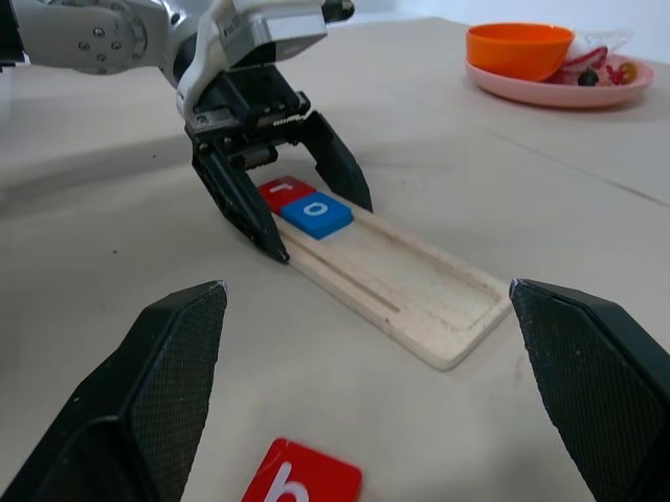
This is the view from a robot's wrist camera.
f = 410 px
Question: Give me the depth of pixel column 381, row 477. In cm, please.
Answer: 13 cm.

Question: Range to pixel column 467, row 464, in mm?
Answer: 130 mm.

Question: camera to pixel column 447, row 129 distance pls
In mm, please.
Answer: 353 mm.

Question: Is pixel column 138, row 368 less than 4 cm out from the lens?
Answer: No.

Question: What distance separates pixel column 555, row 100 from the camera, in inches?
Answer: 15 in.

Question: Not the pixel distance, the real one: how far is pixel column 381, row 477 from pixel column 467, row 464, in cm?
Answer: 3 cm.

